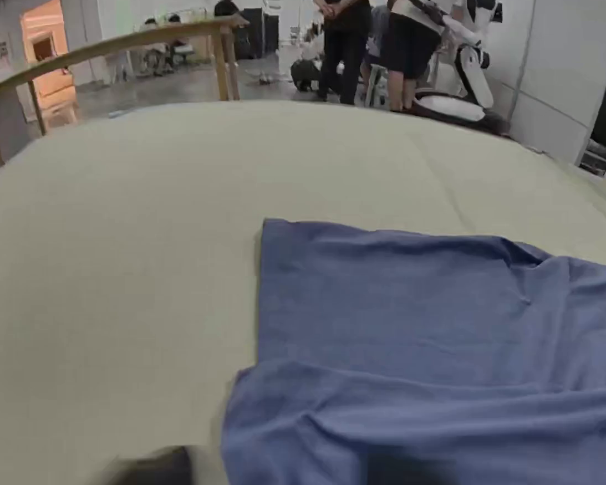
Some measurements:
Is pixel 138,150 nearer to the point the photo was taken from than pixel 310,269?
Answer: No
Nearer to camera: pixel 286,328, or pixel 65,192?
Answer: Pixel 286,328
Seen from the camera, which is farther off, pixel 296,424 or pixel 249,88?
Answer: Pixel 249,88
